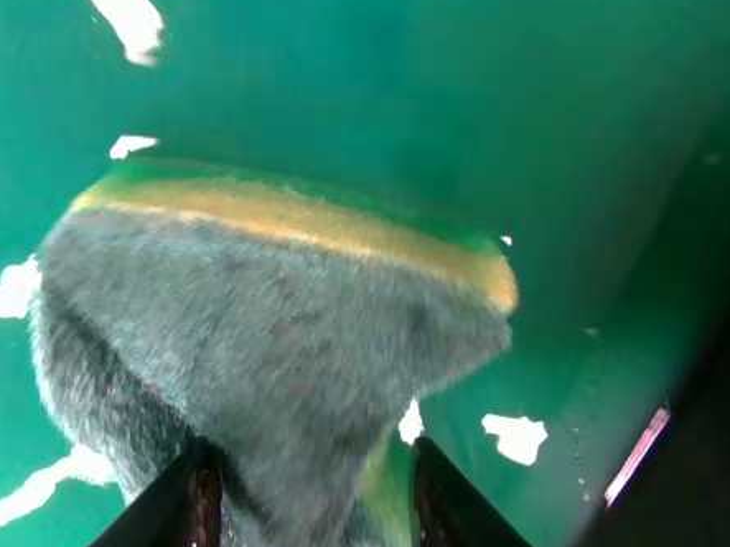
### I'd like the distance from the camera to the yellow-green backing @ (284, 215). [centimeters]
The camera is 8.4 centimeters from the yellow-green backing @ (284, 215).

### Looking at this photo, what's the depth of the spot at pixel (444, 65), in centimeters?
Maybe 8.5 centimeters.

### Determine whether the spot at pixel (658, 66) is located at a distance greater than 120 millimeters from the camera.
no

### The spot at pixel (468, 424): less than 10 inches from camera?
yes

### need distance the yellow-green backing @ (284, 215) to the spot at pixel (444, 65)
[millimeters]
Best guess: 34 millimeters.

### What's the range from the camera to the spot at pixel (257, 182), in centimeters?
It's roughly 8.9 centimeters from the lens.

